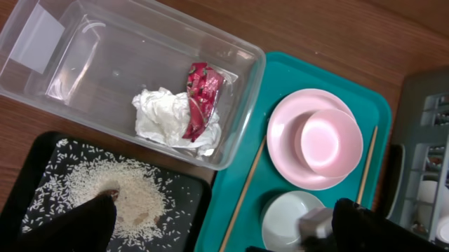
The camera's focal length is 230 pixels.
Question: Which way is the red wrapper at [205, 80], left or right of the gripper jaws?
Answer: For alignment with the red wrapper at [205, 80], the direction of travel is left.

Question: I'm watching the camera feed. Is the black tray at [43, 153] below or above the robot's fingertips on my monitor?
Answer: In the image, the black tray at [43, 153] is above the robot's fingertips.

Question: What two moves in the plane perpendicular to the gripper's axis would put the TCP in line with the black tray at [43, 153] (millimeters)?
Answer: To line the gripper up with the black tray at [43, 153] in its own frame, it should move 284 mm left and 121 mm down.

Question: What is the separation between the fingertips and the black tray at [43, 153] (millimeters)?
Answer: Straight-line range from the fingertips to the black tray at [43, 153]: 382 mm.

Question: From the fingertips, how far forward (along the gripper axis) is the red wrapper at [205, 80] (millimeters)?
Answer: Depth-wise, along the approach, the red wrapper at [205, 80] lies in front of the fingers by 294 mm.

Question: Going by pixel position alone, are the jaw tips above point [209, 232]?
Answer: Yes.

